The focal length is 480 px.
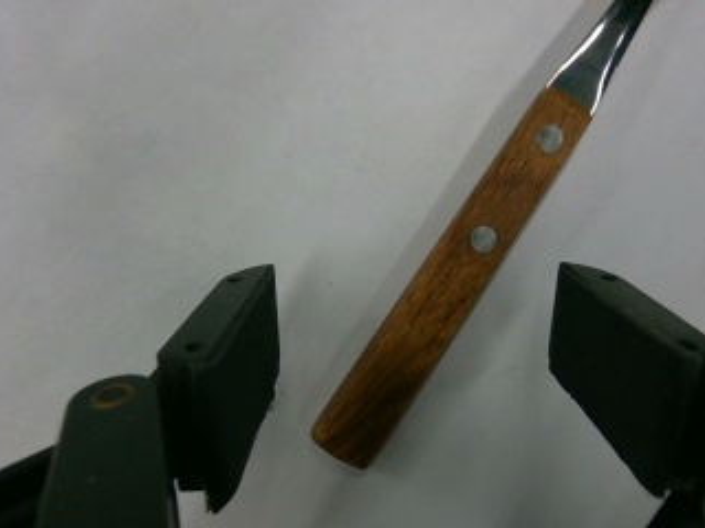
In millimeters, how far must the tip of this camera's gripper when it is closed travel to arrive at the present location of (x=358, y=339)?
19

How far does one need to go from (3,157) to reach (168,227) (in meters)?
0.043

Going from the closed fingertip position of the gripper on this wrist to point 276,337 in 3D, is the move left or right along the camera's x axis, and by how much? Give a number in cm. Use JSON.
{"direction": "left", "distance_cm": 3.1}

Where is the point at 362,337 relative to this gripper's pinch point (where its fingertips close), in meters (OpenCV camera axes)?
(-0.013, 0.011, 0.006)

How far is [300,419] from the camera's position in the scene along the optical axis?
4.73 inches

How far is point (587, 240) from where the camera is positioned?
117 mm

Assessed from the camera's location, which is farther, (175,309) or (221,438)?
(175,309)

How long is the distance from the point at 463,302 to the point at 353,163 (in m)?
0.043

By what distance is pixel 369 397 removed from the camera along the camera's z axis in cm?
11.2

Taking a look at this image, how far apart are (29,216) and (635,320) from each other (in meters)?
0.133

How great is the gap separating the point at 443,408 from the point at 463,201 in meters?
0.052

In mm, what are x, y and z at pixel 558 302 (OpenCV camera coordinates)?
(41, 8, 94)

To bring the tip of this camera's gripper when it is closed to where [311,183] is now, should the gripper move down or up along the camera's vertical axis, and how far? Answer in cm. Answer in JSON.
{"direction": "up", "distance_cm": 2.7}

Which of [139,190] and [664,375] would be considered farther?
[139,190]

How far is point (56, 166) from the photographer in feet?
0.391

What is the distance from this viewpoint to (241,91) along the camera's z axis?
118 mm

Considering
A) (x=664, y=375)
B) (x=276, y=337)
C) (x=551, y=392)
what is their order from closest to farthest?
(x=664, y=375) < (x=276, y=337) < (x=551, y=392)

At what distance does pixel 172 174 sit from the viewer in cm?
11.9

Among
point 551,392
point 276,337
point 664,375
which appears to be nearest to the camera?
point 664,375

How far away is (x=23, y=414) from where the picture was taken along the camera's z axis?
121 mm

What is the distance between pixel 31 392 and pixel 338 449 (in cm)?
7.7

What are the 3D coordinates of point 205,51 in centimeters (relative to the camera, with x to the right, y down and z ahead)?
(-3.5, -5.2, 11.8)

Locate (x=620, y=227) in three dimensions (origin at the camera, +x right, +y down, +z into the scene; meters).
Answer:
(0.068, -0.009, 0.117)

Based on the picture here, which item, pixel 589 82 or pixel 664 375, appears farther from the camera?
pixel 589 82

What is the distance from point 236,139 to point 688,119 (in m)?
0.113

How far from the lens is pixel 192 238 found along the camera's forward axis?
0.119 metres

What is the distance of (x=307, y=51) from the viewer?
11.7 cm
